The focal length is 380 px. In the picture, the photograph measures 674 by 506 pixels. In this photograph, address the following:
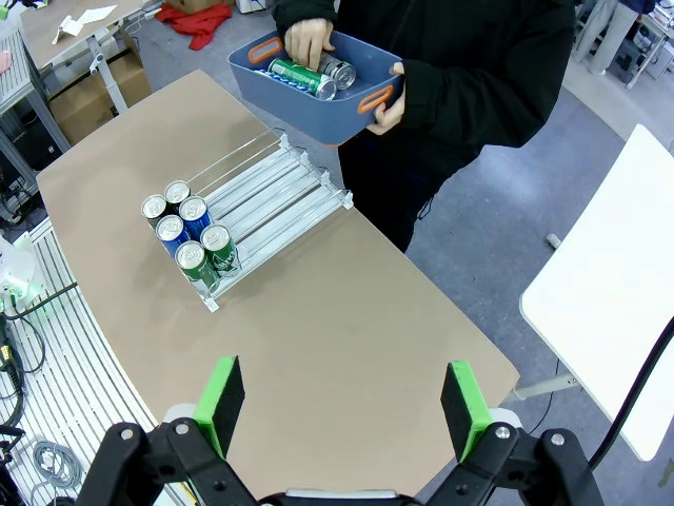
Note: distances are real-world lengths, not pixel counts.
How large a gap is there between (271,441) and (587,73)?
391.8cm

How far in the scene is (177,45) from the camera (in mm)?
2342

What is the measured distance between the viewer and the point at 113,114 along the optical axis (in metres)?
1.792

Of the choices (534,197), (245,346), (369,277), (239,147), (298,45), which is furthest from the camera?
(534,197)

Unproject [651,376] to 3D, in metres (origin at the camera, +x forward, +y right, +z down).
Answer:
(0.703, 0.823, 0.294)

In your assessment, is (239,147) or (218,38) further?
(218,38)

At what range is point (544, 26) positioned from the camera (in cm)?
48.6

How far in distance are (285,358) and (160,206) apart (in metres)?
0.371

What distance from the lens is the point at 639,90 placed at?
109.80 inches

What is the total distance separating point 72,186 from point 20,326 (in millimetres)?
419

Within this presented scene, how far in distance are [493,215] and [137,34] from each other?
304.7cm

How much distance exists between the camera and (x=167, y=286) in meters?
0.726

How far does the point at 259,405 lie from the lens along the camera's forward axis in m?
0.646

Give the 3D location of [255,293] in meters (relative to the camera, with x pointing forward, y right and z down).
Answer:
(0.732, -0.157, 0.058)

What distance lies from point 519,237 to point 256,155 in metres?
1.560

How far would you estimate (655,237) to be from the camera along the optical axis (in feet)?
2.857

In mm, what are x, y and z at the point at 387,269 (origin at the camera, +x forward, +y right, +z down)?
(770, 105, 11)

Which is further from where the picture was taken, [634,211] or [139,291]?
[634,211]

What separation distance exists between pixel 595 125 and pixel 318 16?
284.0 cm

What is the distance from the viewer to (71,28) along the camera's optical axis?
3.932 feet

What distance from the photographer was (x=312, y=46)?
59.2 centimetres

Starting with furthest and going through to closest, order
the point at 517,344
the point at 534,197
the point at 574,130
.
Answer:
1. the point at 574,130
2. the point at 534,197
3. the point at 517,344

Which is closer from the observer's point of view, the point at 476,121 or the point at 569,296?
the point at 476,121
